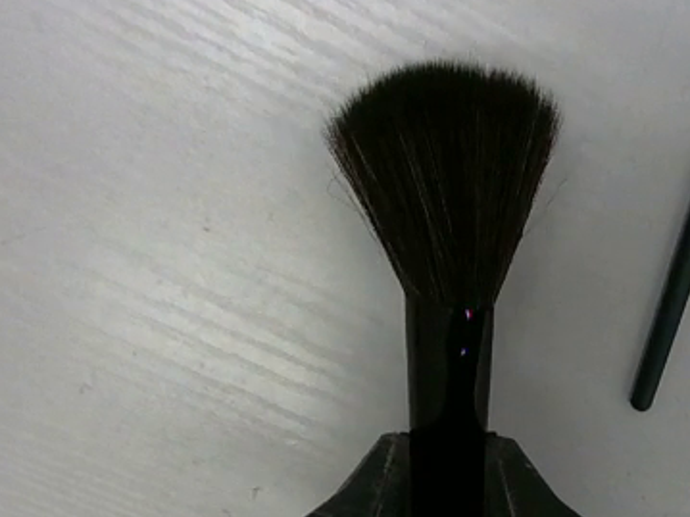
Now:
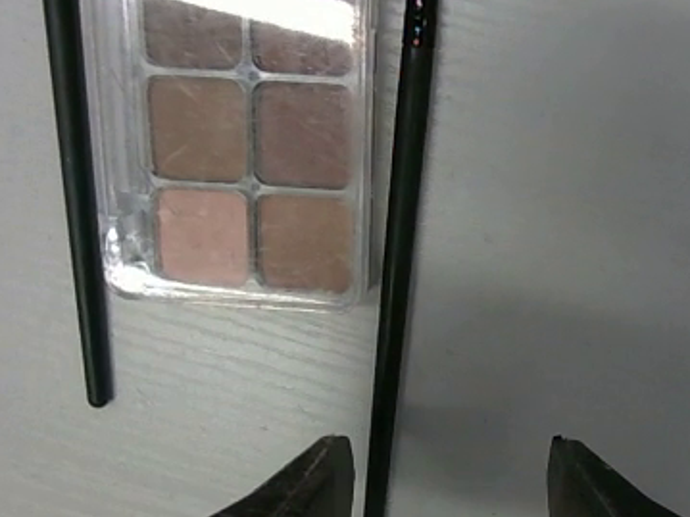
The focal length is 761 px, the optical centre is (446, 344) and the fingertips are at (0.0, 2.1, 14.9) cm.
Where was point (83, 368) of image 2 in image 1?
[637, 366]
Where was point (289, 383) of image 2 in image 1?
out of view
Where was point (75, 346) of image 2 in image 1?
[633, 342]
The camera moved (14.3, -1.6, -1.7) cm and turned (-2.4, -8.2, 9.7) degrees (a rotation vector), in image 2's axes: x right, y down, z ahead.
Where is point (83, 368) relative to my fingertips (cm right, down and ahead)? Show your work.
Match in image 1: (637, 366)
Lens distortion: small
Without the rotation = (637, 366) rotated by (2.4, 8.2, -9.7) degrees = (756, 291)
Parallax in x = 756 - 83 = 673 px
Pixels from centre = 756 - 446 = 310 px
Depth = (focal length · move right - pixels from centre · move ahead) / parallax = (761 · 14.3 - 310 · (-1.7)) / 673 = (10882.3 - (-527)) / 673 = 11409.3 / 673 = 17.0 cm
Right of the camera = (x - centre x) · depth / focal length = (83 - 446) · 17.0 / 761 = -8.1 cm
Down from the camera = (y - centre y) · depth / focal length = (368 - 344) · 17.0 / 761 = 0.5 cm
Offset = (right, down, depth) - fingertips = (-8.1, 0.5, 17.0) - (0.0, 2.1, 14.9) = (-8.1, -1.6, 2.1) cm
Would the fingertips close on that exact spot? no
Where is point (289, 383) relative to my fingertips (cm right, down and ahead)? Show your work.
Match in image 1: out of view, so can't triangulate
Depth ≈ 16.6 cm
Right of the camera = (x - centre x) · depth / focal length = (289 - 446) · 16.6 / 761 = -3.4 cm
Down from the camera = (y - centre y) · depth / focal length = (383 - 344) · 16.6 / 761 = 0.9 cm
Offset = (right, down, depth) - fingertips = (-3.4, 0.9, 16.6) - (0.0, 2.1, 14.9) = (-3.4, -1.2, 1.7) cm
Would the fingertips close on that exact spot? no
